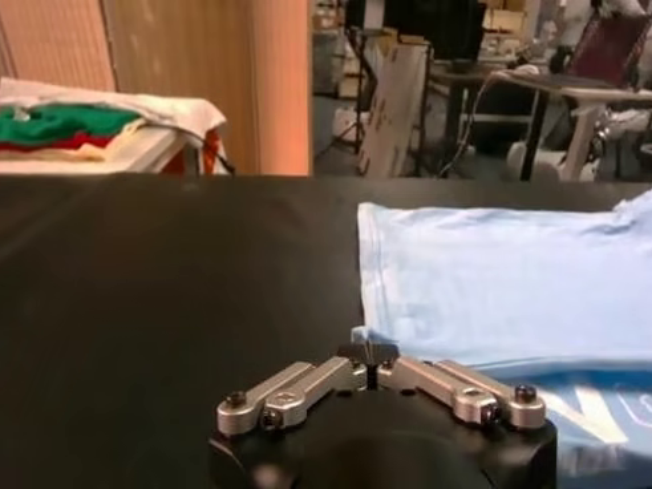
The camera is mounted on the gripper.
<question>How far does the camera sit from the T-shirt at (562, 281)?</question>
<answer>0.36 meters</answer>
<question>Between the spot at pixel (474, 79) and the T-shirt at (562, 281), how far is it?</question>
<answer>1.96 meters</answer>
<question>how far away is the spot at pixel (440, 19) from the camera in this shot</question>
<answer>2.86 meters</answer>
